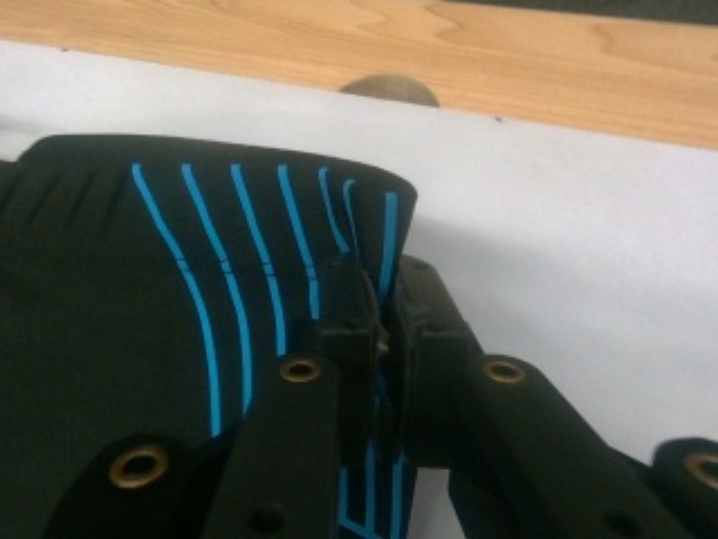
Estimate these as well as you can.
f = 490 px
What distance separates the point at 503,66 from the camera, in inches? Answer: 8.9 inches
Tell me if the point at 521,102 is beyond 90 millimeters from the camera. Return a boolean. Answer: true
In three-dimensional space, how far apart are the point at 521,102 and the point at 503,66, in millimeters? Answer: 24 millimeters
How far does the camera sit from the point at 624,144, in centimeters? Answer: 17.1 centimeters
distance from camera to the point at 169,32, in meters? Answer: 0.257 meters
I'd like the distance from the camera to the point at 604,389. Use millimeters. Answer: 130 millimeters
